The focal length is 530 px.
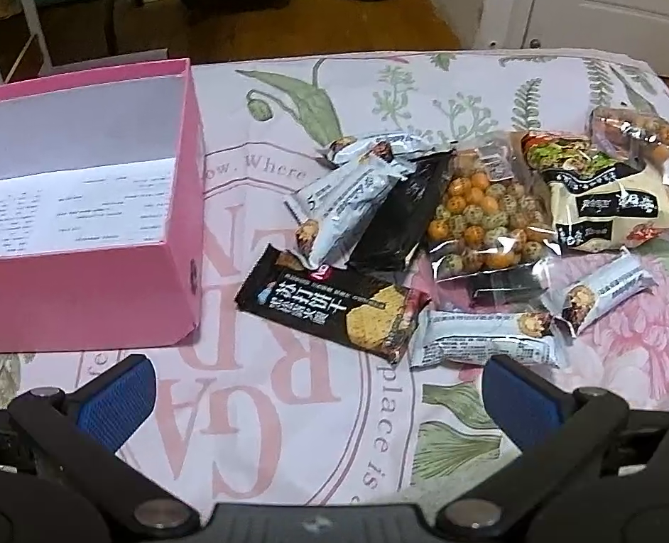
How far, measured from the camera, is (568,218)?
1.328 ft

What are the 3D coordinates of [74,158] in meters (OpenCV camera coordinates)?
(-0.249, -0.106, 0.458)

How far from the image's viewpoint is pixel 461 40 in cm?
148.7

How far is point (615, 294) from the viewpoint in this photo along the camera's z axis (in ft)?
1.206

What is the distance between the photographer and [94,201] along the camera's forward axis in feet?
1.462

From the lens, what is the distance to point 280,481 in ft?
1.015

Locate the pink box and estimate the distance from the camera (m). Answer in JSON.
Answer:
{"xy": [23, 224], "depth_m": 0.427}

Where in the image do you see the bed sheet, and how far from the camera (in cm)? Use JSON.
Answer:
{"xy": [279, 423], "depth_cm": 33.2}

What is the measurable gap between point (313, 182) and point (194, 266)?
0.428 feet

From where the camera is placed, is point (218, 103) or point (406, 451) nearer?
point (406, 451)

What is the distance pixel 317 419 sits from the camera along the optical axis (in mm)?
335

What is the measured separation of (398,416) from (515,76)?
1.468 ft

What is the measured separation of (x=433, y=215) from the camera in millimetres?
406

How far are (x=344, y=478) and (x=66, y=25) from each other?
155.7 centimetres

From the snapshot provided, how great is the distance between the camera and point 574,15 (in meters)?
1.305

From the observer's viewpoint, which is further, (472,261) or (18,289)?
(472,261)

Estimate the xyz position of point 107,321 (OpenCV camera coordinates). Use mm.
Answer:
(-150, 35, 331)

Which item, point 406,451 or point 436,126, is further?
point 436,126

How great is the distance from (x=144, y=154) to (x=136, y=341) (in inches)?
7.78
